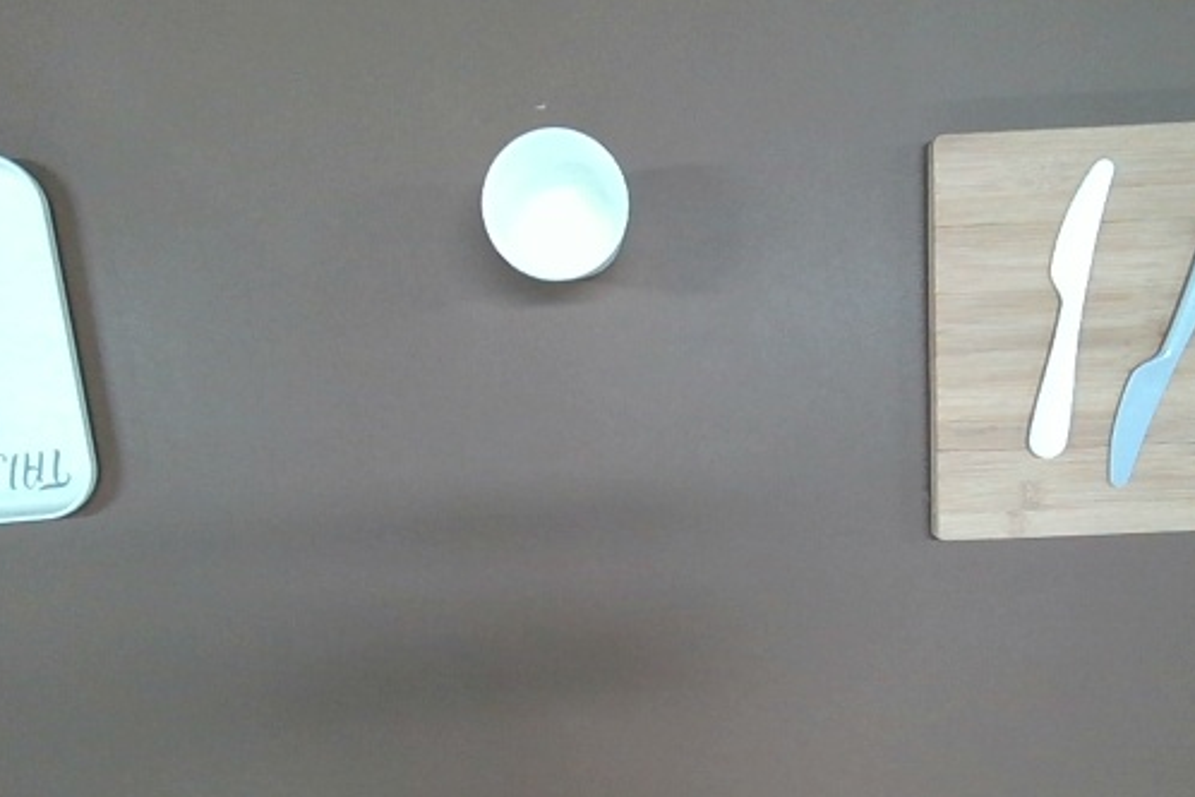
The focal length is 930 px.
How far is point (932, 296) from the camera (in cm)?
55.0
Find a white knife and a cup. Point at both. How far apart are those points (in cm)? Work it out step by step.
White knife: pixel (1083, 219), depth ≈ 53.5 cm
Cup: pixel (555, 188), depth ≈ 52.6 cm
Offset across the image ≈ 30.5 cm
Depth offset = 53.5 - 52.6 = 0.9 cm
Total distance = sqrt(offset across the image^2 + depth offset^2) = sqrt(30.5^2 + 0.9^2) = 30.5 cm
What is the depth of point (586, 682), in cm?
60.0
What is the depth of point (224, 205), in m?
0.559
